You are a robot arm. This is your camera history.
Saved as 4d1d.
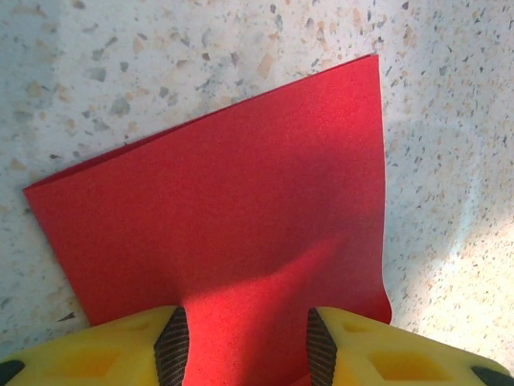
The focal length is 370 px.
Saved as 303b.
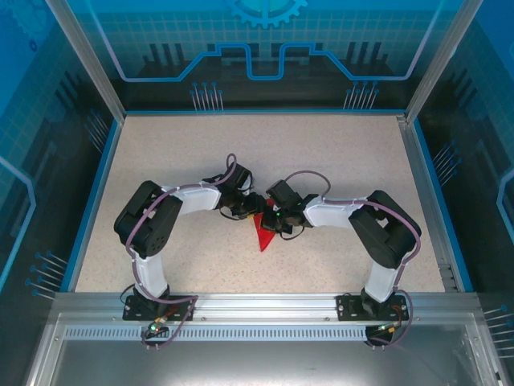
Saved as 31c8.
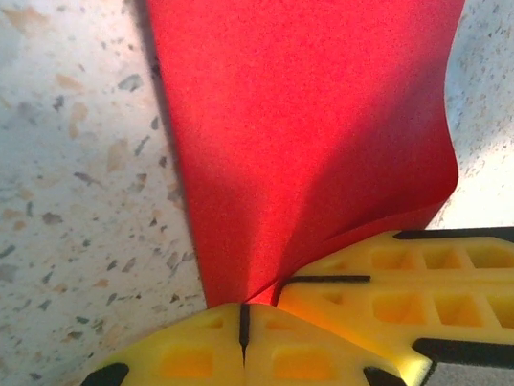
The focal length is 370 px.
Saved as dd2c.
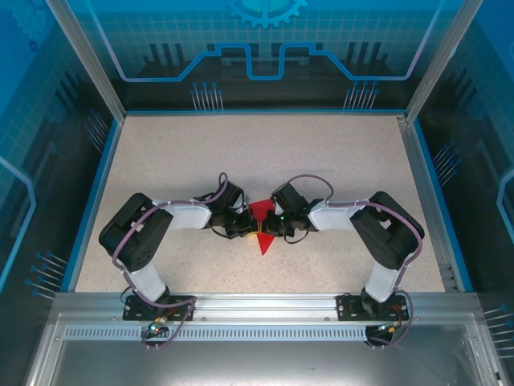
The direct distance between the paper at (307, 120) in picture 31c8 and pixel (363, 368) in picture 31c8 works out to 50 mm.
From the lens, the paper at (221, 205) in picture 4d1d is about 90 mm away.
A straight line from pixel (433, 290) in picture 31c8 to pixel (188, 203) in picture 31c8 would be 60 mm long.
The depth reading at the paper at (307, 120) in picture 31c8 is 82 mm.
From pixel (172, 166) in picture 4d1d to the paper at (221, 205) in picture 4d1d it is 17 mm.
